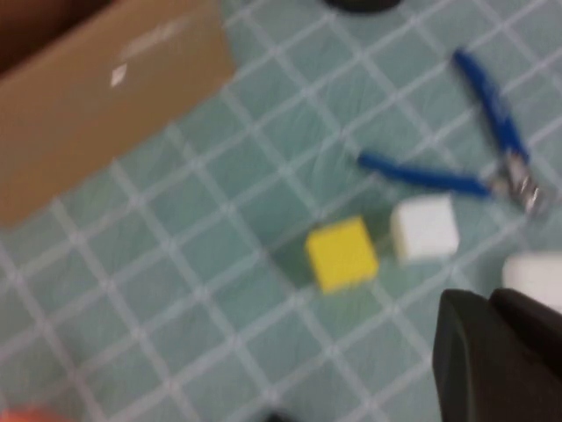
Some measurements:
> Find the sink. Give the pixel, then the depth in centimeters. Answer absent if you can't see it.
absent
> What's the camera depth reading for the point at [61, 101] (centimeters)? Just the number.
28.2
